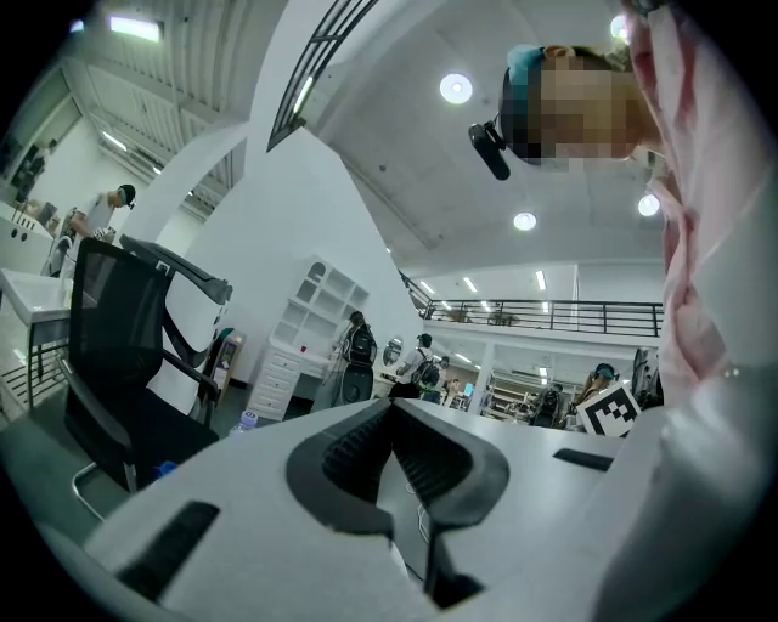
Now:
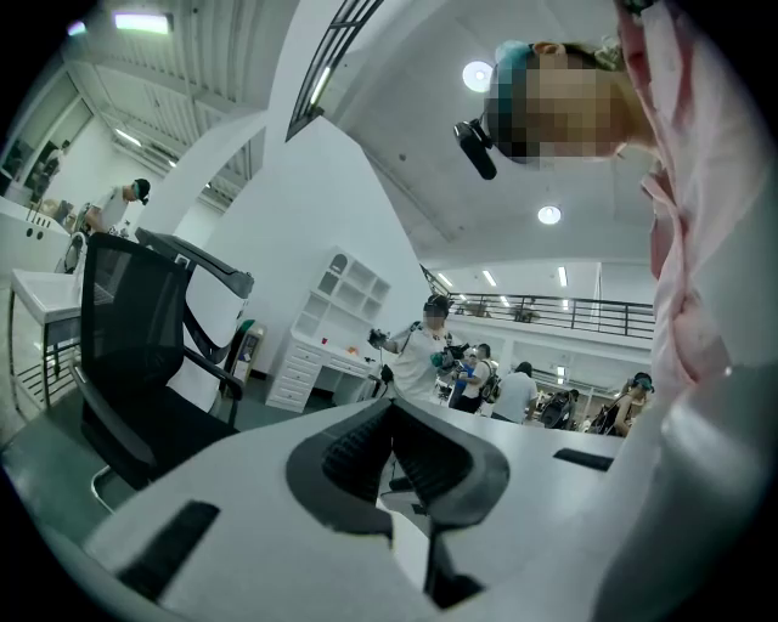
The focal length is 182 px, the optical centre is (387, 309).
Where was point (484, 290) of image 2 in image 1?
[465, 297]
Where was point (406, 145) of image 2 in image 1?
[386, 156]
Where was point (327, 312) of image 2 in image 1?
[306, 320]
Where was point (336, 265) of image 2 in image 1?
[314, 273]
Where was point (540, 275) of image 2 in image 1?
[519, 279]
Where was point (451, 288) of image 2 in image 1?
[433, 295]
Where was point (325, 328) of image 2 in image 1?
[303, 336]
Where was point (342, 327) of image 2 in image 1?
[321, 335]
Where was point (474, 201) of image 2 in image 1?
[453, 210]
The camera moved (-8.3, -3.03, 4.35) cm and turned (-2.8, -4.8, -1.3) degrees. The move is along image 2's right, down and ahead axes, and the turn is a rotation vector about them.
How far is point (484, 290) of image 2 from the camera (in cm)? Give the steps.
Same point in image 1: (465, 297)
Lens distortion: small
Without the rotation = (465, 297) rotated by (2.8, 4.8, 1.3) degrees = (485, 289)
Parallax in x = 485 - 484 = 1 px, too small to triangulate
Depth ≈ 771.0 cm
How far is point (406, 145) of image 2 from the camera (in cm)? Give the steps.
Same point in image 1: (386, 156)
Lens distortion: too large to triangulate
Depth ≈ 400.2 cm
